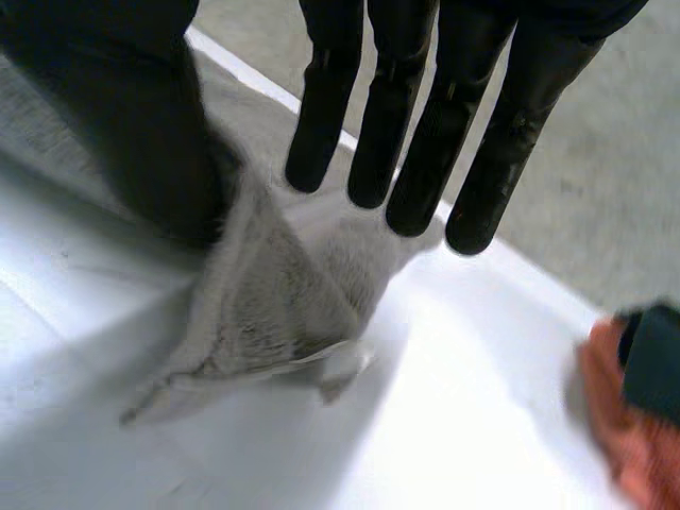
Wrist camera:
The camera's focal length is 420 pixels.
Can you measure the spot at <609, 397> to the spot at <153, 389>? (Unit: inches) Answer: 11 inches
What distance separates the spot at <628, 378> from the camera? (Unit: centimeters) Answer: 21 centimeters
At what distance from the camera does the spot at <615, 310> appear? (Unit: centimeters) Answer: 57 centimeters
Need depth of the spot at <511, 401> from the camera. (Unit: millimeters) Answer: 234 millimeters
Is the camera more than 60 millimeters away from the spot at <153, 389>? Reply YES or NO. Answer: YES
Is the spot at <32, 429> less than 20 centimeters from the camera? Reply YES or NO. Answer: YES
